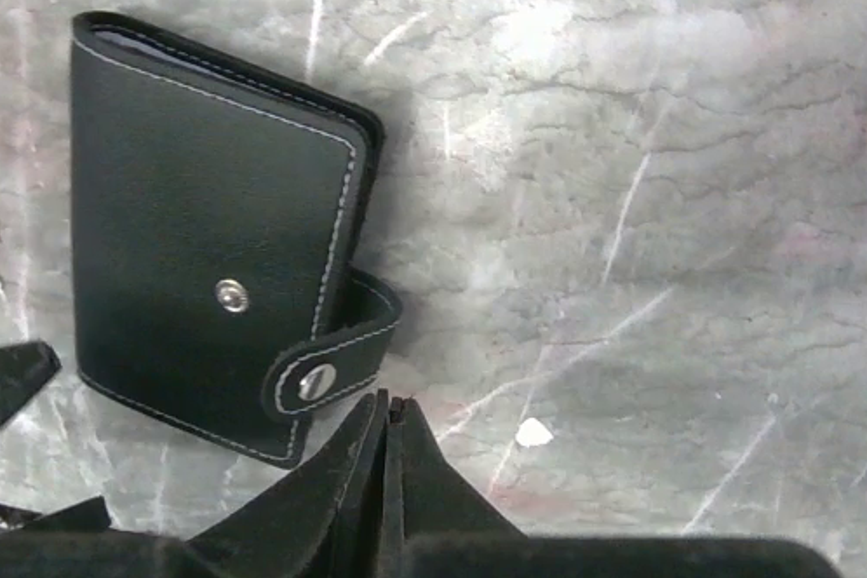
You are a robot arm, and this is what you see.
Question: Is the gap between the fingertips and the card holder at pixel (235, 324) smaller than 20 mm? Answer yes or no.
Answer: No

